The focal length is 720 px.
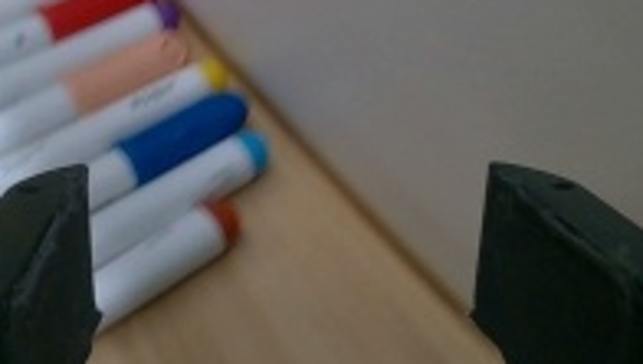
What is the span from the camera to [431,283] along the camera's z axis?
22.4 cm

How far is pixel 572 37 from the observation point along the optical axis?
5.24 inches

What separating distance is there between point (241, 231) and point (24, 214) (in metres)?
0.140

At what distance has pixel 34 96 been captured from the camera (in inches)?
8.50

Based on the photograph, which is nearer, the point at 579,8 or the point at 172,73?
the point at 579,8

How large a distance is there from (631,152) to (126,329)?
0.134 m

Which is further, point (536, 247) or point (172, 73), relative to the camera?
point (172, 73)

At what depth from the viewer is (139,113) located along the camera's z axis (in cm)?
22.0

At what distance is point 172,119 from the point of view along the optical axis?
22.2 cm

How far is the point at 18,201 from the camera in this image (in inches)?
3.35

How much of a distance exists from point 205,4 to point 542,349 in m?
0.182

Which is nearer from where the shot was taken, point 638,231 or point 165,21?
point 638,231

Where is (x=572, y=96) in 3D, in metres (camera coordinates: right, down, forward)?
(0.046, -0.016, 0.140)

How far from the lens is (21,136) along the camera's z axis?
0.685 ft

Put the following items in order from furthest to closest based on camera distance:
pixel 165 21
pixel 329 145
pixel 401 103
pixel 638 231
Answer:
1. pixel 165 21
2. pixel 329 145
3. pixel 401 103
4. pixel 638 231

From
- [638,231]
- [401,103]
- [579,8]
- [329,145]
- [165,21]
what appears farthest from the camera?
[165,21]

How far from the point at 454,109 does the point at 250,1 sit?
77mm

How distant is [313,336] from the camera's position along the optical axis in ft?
0.679

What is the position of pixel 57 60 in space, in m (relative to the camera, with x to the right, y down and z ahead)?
(-0.088, -0.040, 0.226)

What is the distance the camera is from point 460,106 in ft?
0.541

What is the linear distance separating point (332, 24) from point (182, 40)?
75 millimetres

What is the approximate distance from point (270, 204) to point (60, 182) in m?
0.138

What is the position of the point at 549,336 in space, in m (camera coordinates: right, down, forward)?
(0.026, 0.018, 0.088)
